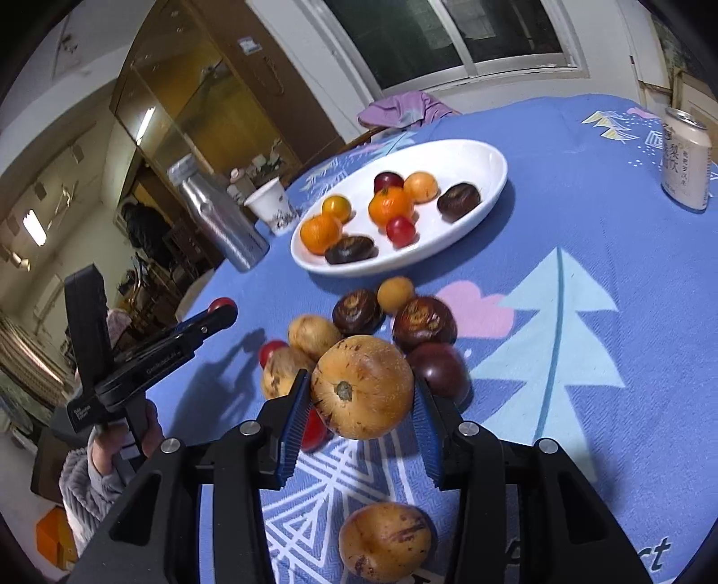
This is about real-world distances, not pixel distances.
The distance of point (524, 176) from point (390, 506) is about 12.7 inches.
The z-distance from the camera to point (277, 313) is 11.7 inches.
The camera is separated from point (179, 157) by 52.7 inches.
